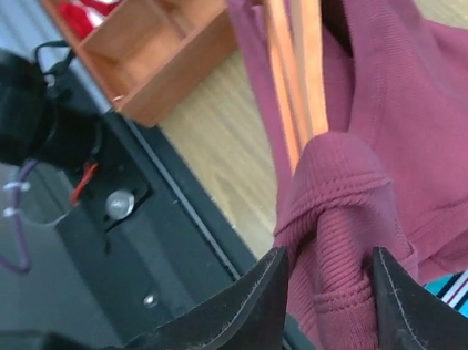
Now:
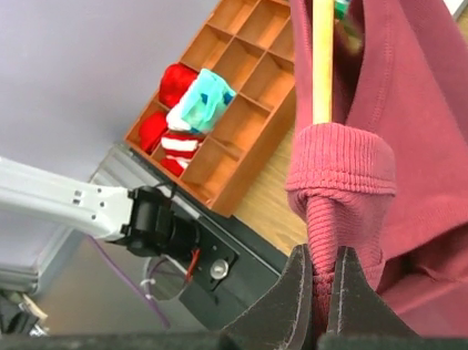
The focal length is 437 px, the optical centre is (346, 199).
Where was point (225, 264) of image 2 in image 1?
[131, 199]
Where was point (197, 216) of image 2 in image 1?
[106, 110]
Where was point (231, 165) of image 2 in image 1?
[171, 44]
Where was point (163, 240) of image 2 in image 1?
[24, 149]
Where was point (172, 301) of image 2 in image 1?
[46, 228]
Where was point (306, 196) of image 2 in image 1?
moved
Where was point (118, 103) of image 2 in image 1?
out of view
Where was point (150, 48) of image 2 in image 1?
out of view
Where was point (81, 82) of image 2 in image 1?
out of view
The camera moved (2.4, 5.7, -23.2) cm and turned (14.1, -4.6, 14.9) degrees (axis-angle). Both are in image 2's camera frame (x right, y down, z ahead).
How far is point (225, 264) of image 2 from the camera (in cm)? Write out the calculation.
Match in image 1: (131, 199)
Lens distortion: small
Without the rotation = (131, 199) rotated by (-14.1, 4.6, -14.9) degrees = (185, 358)
Shift in y = 358 − 264 = 94 px
Pixels from centre = 358 − 199 = 159 px
Depth = (focal length × move down − pixels from centre × move ahead) ÷ shift = (437 × 5.7 − 159 × (-23.2)) ÷ 94 = (2490.9 − (-3688.8)) ÷ 94 = 6179.7 ÷ 94 = 65.7 cm
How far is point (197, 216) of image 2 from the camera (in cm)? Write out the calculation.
Match in image 1: (106, 110)
Lens distortion: small
Without the rotation = (106, 110) rotated by (-14.1, 4.6, -14.9) degrees = (150, 276)
Shift in y = 276 − 216 = 60 px
Pixels from centre = 276 − 199 = 77 px
Depth = (focal length × move down − pixels from centre × move ahead) ÷ shift = (437 × 5.7 − 77 × (-23.2)) ÷ 60 = (2490.9 − (-1786.4)) ÷ 60 = 4277.3 ÷ 60 = 71.3 cm
